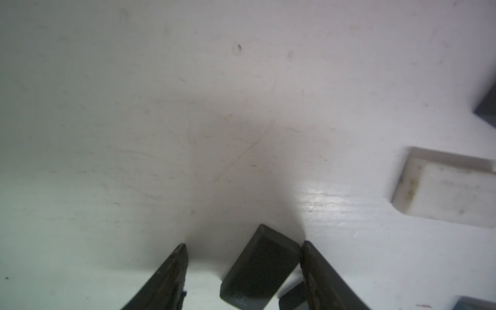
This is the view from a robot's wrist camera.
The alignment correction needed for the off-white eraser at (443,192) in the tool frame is 9 centimeters right and 4 centimeters up.
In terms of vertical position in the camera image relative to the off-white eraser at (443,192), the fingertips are further down.
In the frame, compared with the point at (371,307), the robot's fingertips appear higher.
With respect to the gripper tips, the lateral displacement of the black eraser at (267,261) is 1 centimeter right.
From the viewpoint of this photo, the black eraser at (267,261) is 9 centimeters away.
